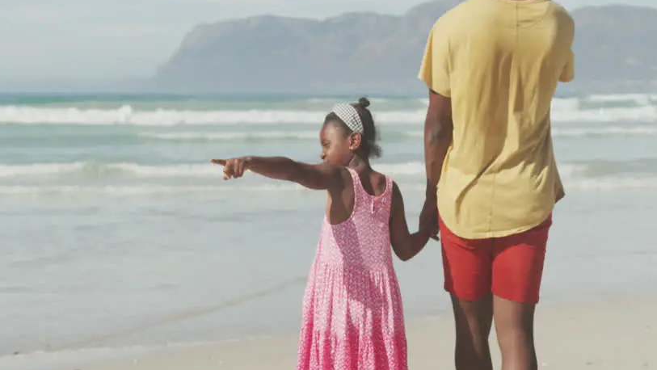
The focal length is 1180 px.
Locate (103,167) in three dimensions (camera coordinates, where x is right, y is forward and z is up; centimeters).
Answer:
(-353, 1859, 27)

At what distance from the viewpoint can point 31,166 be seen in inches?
763

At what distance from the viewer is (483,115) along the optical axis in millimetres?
3549

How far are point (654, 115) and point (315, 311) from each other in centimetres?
3529

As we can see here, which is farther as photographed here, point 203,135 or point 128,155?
point 203,135

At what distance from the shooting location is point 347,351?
3.73 metres

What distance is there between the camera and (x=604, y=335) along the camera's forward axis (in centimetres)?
633

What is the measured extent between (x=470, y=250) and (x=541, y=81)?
56 centimetres

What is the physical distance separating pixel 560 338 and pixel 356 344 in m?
2.80

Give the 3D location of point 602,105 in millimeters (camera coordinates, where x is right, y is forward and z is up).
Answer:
(9402, 40455, 2732)

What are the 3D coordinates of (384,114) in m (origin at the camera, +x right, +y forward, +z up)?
(1.70, 36.02, 2.15)

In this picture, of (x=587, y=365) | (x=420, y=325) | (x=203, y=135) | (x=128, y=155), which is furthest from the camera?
(x=203, y=135)

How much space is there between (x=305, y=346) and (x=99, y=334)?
316 centimetres

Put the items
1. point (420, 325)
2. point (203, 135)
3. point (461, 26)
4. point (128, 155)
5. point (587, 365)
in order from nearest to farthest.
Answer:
1. point (461, 26)
2. point (587, 365)
3. point (420, 325)
4. point (128, 155)
5. point (203, 135)

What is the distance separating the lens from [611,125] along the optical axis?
108 feet

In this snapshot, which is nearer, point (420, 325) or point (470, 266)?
point (470, 266)

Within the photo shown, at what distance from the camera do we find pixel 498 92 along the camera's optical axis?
3.54 metres

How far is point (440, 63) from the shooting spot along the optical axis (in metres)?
3.58

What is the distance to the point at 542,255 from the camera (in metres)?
3.65

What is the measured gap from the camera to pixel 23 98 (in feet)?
141

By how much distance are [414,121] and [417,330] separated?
2689cm

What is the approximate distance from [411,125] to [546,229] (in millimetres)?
28025

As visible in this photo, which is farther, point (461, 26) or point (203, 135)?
point (203, 135)
